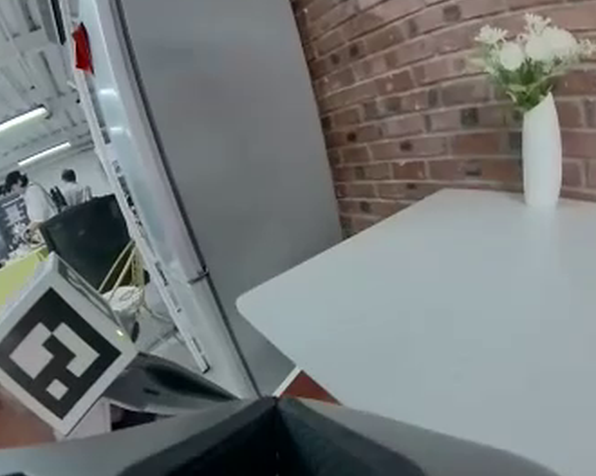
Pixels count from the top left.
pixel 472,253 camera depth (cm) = 35.0
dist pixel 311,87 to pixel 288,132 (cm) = 18.1
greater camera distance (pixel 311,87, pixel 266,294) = pixel 311,87
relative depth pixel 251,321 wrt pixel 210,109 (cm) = -30.1
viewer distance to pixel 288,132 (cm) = 77.5
